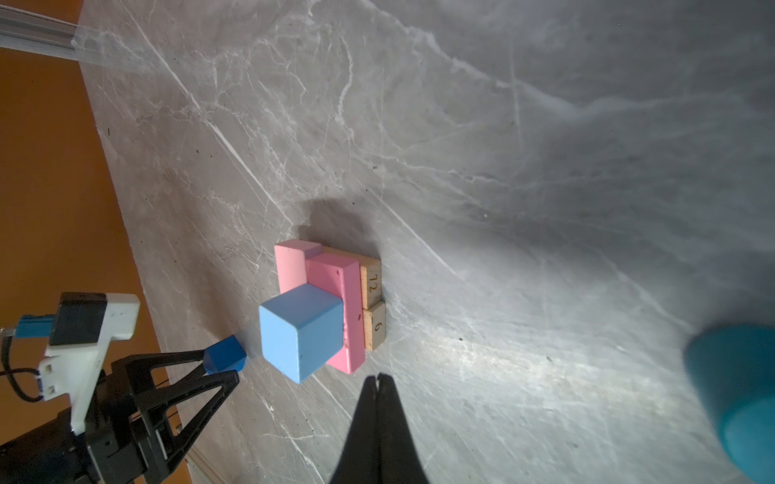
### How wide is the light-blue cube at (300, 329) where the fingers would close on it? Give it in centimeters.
Probably around 4.7 cm.

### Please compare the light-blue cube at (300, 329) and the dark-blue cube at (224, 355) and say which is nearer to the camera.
The light-blue cube is closer to the camera.

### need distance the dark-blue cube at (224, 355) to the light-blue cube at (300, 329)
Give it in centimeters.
They're about 23.3 cm apart.

